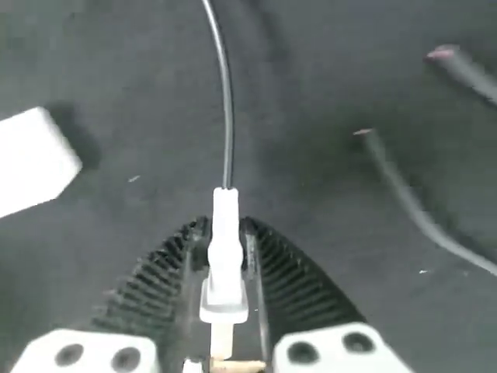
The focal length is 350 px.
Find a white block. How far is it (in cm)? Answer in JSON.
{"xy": [33, 160], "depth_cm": 14.3}
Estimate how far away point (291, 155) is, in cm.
14.5
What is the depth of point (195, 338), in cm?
21.3
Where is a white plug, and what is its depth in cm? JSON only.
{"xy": [224, 272], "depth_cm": 12.1}
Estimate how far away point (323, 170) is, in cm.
14.8
